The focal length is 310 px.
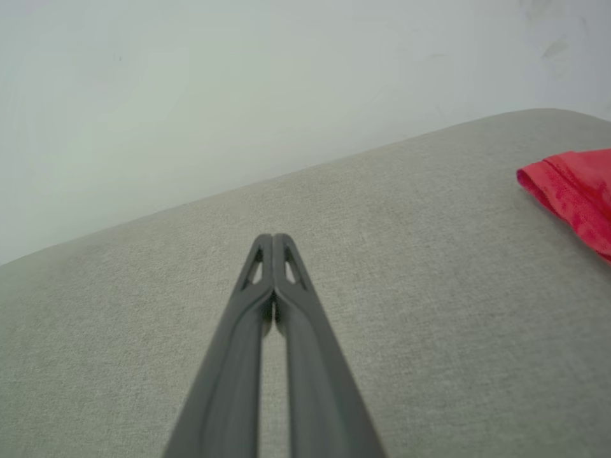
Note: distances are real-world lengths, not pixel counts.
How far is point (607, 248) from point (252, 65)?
0.544m

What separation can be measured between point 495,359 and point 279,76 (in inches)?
21.31

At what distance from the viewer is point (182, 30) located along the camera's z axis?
0.518 metres

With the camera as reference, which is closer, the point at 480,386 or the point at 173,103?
the point at 480,386

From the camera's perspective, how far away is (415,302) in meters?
0.227

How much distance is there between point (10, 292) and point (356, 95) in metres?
0.657

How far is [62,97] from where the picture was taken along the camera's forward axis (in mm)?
563

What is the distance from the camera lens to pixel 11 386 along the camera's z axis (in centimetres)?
25.1

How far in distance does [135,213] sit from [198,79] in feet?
1.147

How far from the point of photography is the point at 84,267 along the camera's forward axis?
399 millimetres

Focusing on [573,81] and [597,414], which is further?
[573,81]

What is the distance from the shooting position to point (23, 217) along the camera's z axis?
0.707 metres

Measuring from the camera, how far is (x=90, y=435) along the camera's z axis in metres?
0.202

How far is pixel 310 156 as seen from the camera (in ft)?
2.130

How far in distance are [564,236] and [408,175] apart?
156mm

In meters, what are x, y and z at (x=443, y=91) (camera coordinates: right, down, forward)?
(0.250, -0.252, 0.596)

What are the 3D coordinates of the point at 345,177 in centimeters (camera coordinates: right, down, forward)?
(5.0, -6.7, 41.1)

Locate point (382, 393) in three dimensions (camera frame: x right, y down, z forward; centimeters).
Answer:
(4.4, 9.5, 18.7)

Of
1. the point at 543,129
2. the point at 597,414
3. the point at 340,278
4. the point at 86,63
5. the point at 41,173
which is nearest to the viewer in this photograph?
the point at 597,414

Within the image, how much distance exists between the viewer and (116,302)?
30.7 cm

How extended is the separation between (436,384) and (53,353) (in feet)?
1.080

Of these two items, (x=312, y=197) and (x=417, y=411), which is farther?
(x=312, y=197)

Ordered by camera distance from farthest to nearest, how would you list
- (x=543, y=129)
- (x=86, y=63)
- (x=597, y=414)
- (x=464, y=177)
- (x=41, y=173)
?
(x=41, y=173) > (x=86, y=63) > (x=543, y=129) > (x=464, y=177) > (x=597, y=414)
